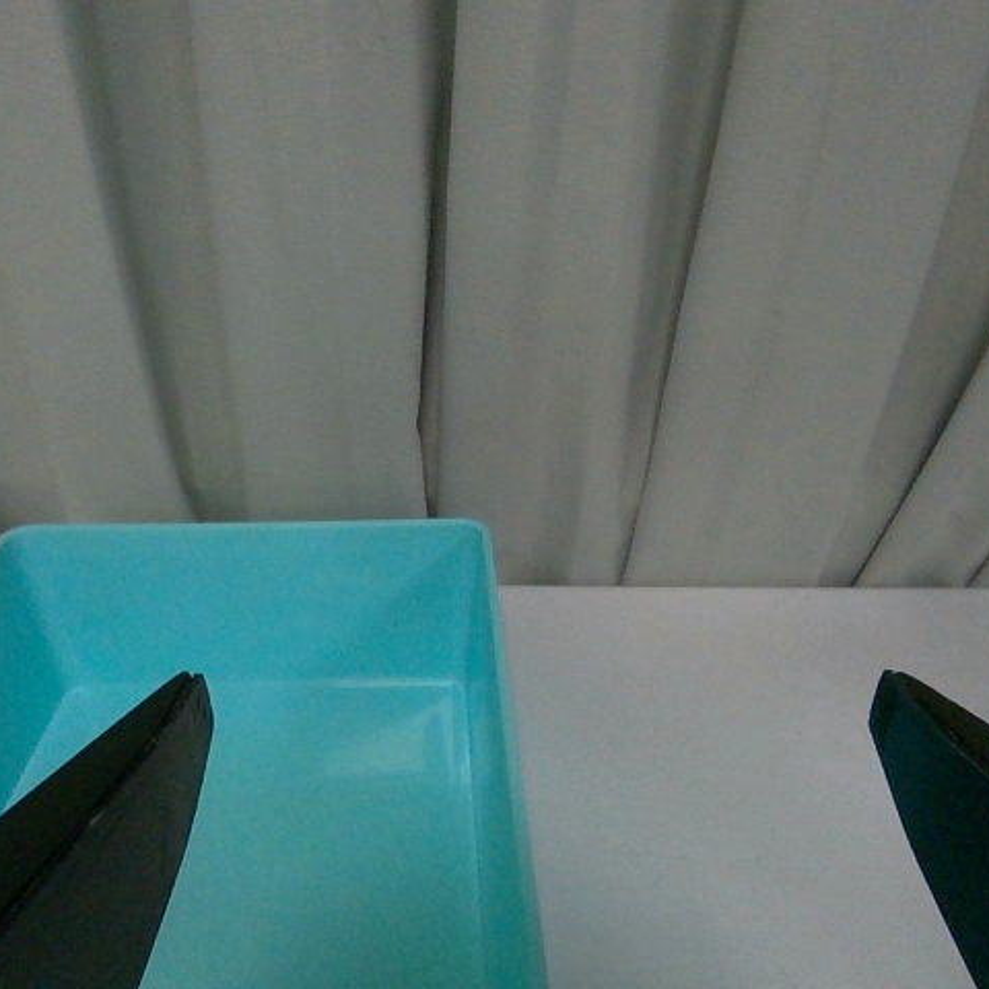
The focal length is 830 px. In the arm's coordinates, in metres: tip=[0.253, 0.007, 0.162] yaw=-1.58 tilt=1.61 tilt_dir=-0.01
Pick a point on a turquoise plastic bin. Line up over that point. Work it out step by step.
Turquoise plastic bin: at (491, 621)
Spot straight below the gripper: below the image
Error right in the image ≈ 0.008 m
Error up in the image ≈ 0.198 m
Image right, in the arm's axes = (cos(yaw), sin(yaw)) = (cos(-1.58), sin(-1.58)) = (-0.009, -1.000)
Image up, in the arm's axes = (-sin(yaw), cos(yaw)) = (1.000, -0.009)
Move = error right × image right + error up × image up = 0.008 × (-0.009, -1.000) + 0.198 × (1.000, -0.009) = (0.198, -0.010) m
Target = tip + move = (0.253, 0.007) + (0.198, -0.010) = (0.451, -0.003) m
Length of the move = √(0.198² + (-0.010)²) = 0.198 m
Lined up to begin with (within 0.02 m)? 0.198 ≥ 0.02, so no
